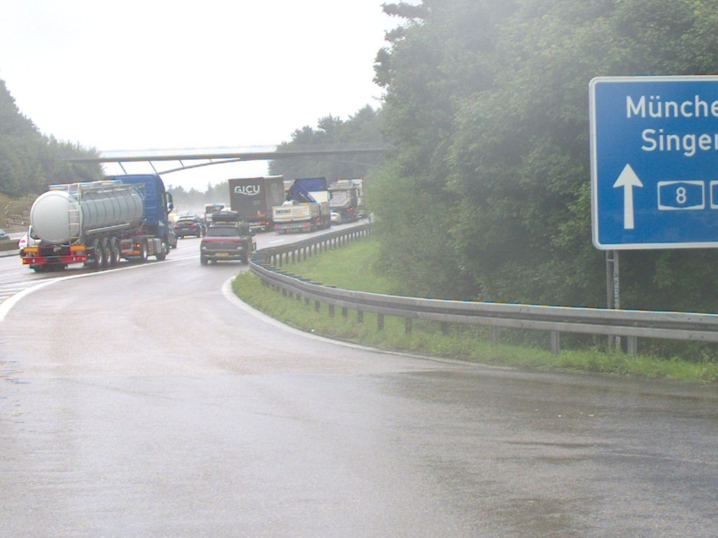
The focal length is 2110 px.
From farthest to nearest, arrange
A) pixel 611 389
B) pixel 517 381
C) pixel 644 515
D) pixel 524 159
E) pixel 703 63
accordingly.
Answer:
pixel 524 159, pixel 703 63, pixel 517 381, pixel 611 389, pixel 644 515

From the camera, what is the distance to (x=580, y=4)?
1354 inches

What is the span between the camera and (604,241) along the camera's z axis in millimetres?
32662

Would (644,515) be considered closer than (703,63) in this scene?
Yes

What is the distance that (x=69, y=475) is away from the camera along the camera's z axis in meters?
14.0

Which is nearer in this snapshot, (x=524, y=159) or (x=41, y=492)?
(x=41, y=492)

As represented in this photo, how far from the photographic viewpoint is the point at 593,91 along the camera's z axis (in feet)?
108

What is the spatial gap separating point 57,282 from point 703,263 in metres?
34.1

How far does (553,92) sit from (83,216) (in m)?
47.0

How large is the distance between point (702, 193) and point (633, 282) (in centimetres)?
591

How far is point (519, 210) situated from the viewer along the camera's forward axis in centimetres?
3464

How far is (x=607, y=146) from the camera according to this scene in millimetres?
33503

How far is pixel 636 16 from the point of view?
3327cm

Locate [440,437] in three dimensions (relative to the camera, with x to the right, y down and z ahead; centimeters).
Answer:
(66, 136, 1706)

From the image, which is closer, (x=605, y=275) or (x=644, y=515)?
(x=644, y=515)

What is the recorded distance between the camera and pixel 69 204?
3097 inches

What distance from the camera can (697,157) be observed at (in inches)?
1102

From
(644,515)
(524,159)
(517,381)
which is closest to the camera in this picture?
(644,515)

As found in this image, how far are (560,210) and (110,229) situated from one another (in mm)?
47132

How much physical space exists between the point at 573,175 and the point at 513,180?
142 cm

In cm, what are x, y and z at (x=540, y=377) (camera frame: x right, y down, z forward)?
(214, 127, 2479)

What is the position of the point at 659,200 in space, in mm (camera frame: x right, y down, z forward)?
(3987, -901, 27893)

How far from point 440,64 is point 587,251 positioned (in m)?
17.1
